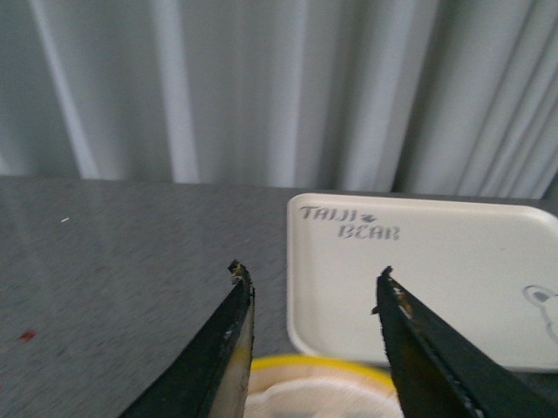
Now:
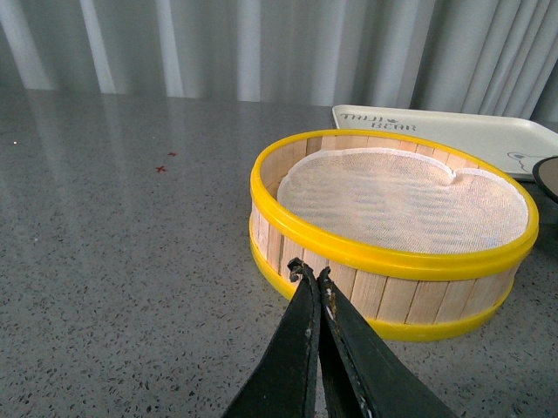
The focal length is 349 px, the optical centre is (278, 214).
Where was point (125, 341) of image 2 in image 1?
out of view
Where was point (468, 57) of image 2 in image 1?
[467, 132]
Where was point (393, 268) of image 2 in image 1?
out of view
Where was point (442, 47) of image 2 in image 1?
[432, 115]
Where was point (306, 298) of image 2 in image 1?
on the gripper
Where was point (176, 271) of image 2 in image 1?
out of view
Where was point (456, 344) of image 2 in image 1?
out of view
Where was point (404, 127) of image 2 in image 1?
[384, 233]
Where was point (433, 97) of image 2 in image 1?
[422, 173]
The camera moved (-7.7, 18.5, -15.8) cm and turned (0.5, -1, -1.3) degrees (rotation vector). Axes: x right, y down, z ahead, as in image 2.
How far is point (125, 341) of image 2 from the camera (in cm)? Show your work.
Match in image 1: out of view, so can't triangulate
Depth ≈ 20.9 cm
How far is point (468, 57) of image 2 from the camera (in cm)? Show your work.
Match in image 1: (467, 132)
Lens distortion: small
Corrected for the turn = (467, 132) rotated by (-0.5, 1, 1.3) degrees = (476, 139)
Parallax in y = 139 - 57 = 82 px
Pixels from centre = 139 - 214 = -75 px
Depth = (focal length × move down - pixels from centre × move ahead) / parallax = (349 × 18.5 - (-75) × (-15.8)) / 82 = (6456.5 - 1185) / 82 = 5271.5 / 82 = 64.3 cm
